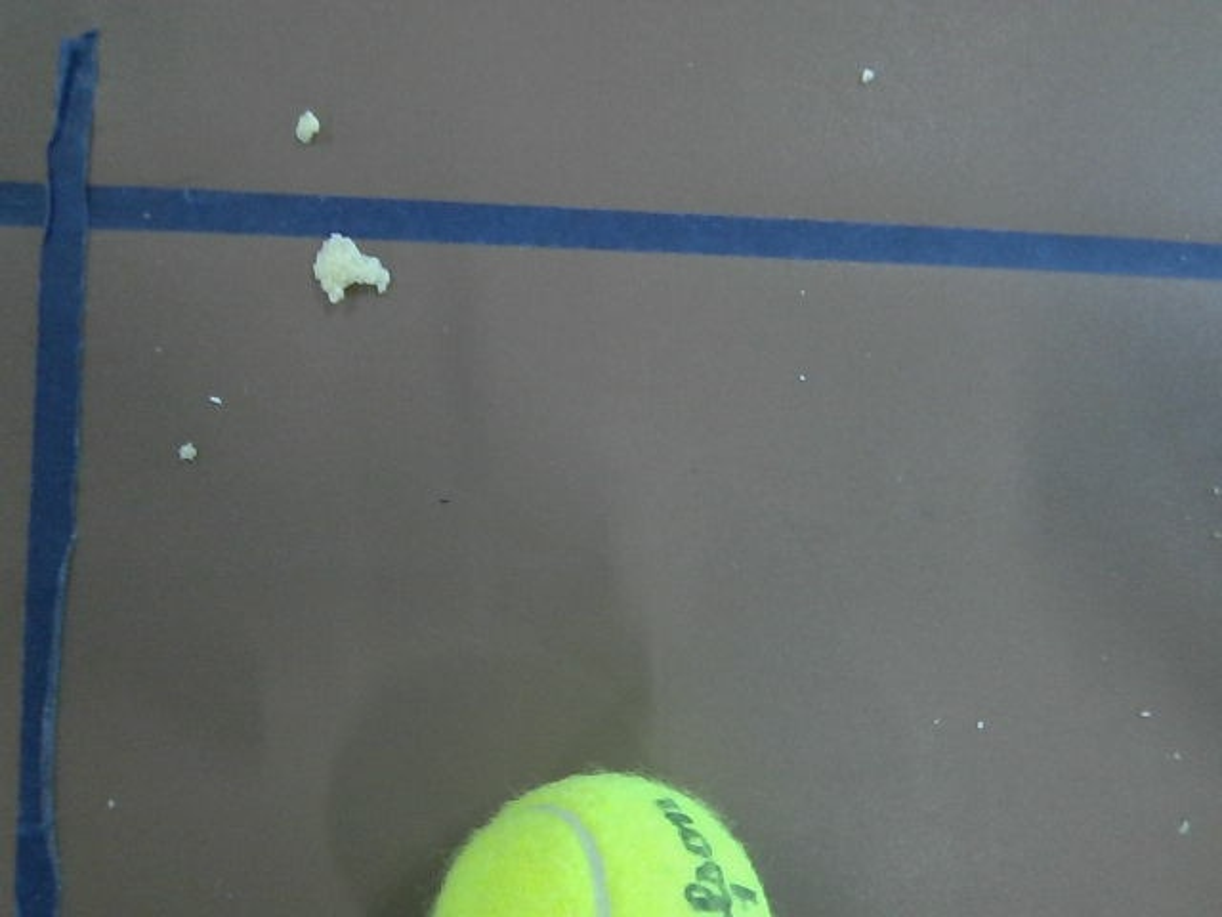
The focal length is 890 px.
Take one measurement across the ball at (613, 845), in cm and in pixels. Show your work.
Physical span ≈ 5.5 cm
Edge pixels: (464, 845), (739, 845)
Apparent span = 739 - 464 = 275 px
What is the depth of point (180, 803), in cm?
19.6
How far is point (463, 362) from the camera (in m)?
0.207
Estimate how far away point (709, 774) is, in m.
0.211
